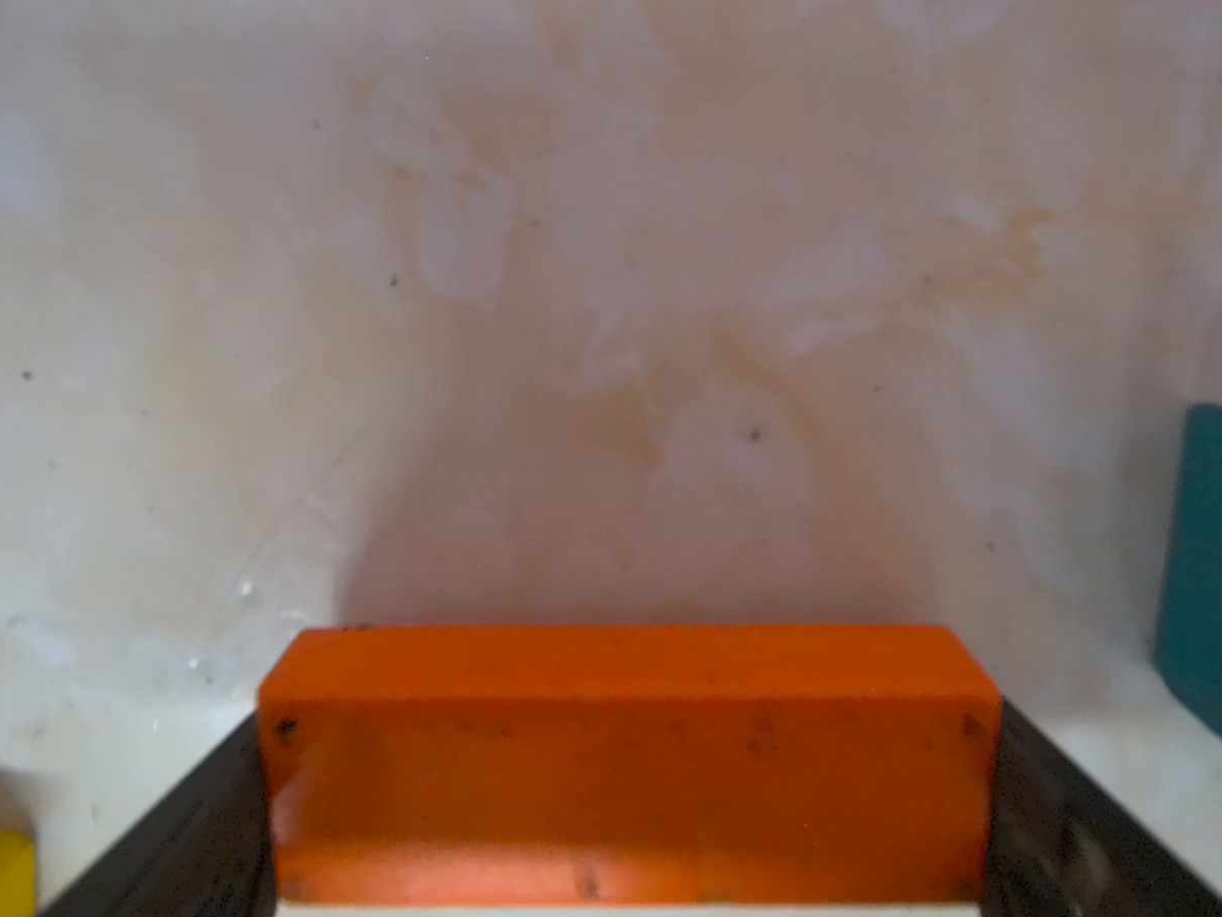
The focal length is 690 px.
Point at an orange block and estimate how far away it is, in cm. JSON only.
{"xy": [488, 764], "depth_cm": 8.1}
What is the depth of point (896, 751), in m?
0.081
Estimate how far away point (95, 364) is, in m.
0.100
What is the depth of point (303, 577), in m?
0.104
